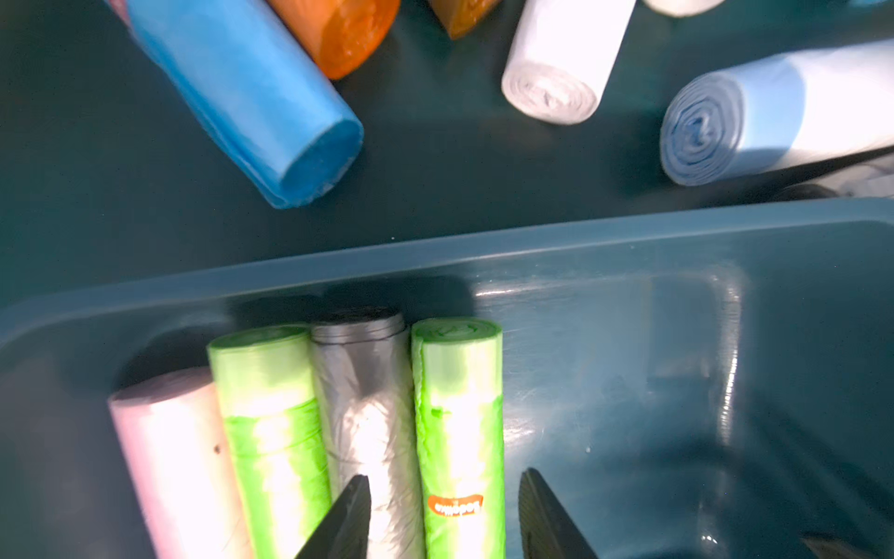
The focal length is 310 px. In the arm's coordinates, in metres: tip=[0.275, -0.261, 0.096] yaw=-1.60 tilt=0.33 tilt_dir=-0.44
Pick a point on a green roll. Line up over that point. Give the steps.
Green roll: pixel (457, 346)
Going straight down, the gripper lands at: (429, 413)
Gap right in the picture ≈ 0.012 m
Gap up in the picture ≈ 0.027 m
Picture right, in the arm's axes = (cos(yaw), sin(yaw)) = (cos(-1.60), sin(-1.60)) = (-0.029, -1.000)
Picture up, in the arm's axes = (-sin(yaw), cos(yaw)) = (1.000, -0.029)
Move = gap right · picture right + gap up · picture up = 0.012 · (-0.029, -1.000) + 0.027 · (1.000, -0.029) = (0.027, -0.013) m
Goal = tip + move = (0.275, -0.261) + (0.027, -0.013) = (0.302, -0.274) m
Distance to move = √(0.027² + (-0.013)²) = 0.030 m
Lined up to begin with (within 0.02 m)? 0.030 ≥ 0.02, so no
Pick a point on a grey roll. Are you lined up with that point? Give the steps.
Grey roll: pixel (361, 340)
Going straight down, the gripper lands at: (429, 413)
Gap right in the picture ≈ -0.027 m
Gap up in the picture ≈ 0.029 m
Picture right, in the arm's axes = (cos(yaw), sin(yaw)) = (cos(-1.60), sin(-1.60)) = (-0.029, -1.000)
Picture up, in the arm's axes = (-sin(yaw), cos(yaw)) = (1.000, -0.029)
Move = gap right · picture right + gap up · picture up = -0.027 · (-0.029, -1.000) + 0.029 · (1.000, -0.029) = (0.030, 0.026) m
Goal = tip + move = (0.275, -0.261) + (0.030, 0.026) = (0.305, -0.235) m
Distance to move = √(0.030² + 0.026²) = 0.040 m
Lined up (within 0.02 m)? 0.040 ≥ 0.02, so no
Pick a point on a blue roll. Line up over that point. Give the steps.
Blue roll: pixel (262, 98)
Going straight down, the gripper lands at: (429, 413)
Gap right in the picture ≈ -0.056 m
Gap up in the picture ≈ 0.111 m
Picture right, in the arm's axes = (cos(yaw), sin(yaw)) = (cos(-1.60), sin(-1.60)) = (-0.029, -1.000)
Picture up, in the arm's axes = (-sin(yaw), cos(yaw)) = (1.000, -0.029)
Move = gap right · picture right + gap up · picture up = -0.056 · (-0.029, -1.000) + 0.111 · (1.000, -0.029) = (0.113, 0.053) m
Goal = tip + move = (0.275, -0.261) + (0.113, 0.053) = (0.388, -0.208) m
Distance to move = √(0.113² + 0.053²) = 0.125 m
Lined up to begin with (within 0.02 m)? 0.125 ≥ 0.02, so no
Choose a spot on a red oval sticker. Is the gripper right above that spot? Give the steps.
Red oval sticker: pixel (467, 505)
Going straight down, the gripper lands at: (429, 413)
Gap right in the picture ≈ 0.016 m
Gap up in the picture ≈ -0.043 m
Picture right, in the arm's axes = (cos(yaw), sin(yaw)) = (cos(-1.60), sin(-1.60)) = (-0.029, -1.000)
Picture up, in the arm's axes = (-sin(yaw), cos(yaw)) = (1.000, -0.029)
Move = gap right · picture right + gap up · picture up = 0.016 · (-0.029, -1.000) + (-0.043) · (1.000, -0.029) = (-0.043, -0.015) m
Goal = tip + move = (0.275, -0.261) + (-0.043, -0.015) = (0.232, -0.276) m
Distance to move = √((-0.043)² + (-0.015)²) = 0.046 m
Lined up (within 0.02 m)? 0.046 ≥ 0.02, so no
